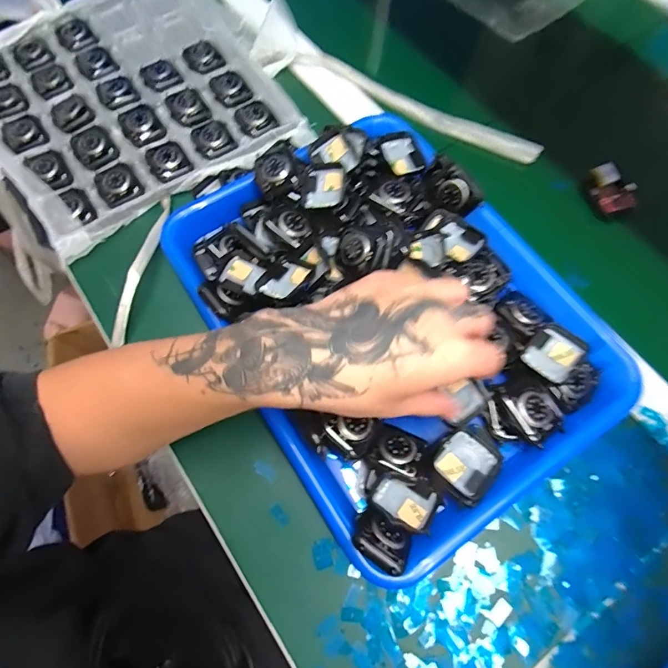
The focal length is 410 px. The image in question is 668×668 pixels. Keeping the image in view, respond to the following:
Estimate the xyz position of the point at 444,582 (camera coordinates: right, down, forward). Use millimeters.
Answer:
(75, 169, 281)

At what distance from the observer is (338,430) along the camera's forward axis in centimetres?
28.1

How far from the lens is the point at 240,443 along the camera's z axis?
30.0 cm

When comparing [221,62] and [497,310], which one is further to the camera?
[221,62]

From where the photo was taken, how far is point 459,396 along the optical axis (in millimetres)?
316

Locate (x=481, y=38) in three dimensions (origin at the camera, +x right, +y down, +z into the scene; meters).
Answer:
(0.678, -1.358, 1.903)

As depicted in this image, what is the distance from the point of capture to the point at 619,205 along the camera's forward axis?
38.1 cm

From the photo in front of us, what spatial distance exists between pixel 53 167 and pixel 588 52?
2.701m

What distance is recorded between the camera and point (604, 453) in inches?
12.15

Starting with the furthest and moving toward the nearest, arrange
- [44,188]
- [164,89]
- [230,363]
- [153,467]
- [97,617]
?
[153,467] > [164,89] > [44,188] > [97,617] > [230,363]

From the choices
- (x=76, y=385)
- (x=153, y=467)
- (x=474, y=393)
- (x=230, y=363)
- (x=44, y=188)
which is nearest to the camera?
(x=230, y=363)

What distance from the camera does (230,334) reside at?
0.754 feet

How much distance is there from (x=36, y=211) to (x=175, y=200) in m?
0.119

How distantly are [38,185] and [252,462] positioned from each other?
326 millimetres

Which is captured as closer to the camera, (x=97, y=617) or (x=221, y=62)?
(x=97, y=617)

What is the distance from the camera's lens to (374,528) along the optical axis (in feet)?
0.862

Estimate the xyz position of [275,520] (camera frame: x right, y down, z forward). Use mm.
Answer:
(-42, 135, 300)

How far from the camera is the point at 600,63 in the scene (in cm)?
211.5

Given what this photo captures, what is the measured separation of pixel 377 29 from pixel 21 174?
0.854 meters

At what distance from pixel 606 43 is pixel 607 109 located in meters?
0.313

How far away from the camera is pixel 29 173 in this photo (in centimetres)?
38.8

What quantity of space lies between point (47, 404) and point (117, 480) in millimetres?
769

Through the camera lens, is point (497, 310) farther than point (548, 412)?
Yes
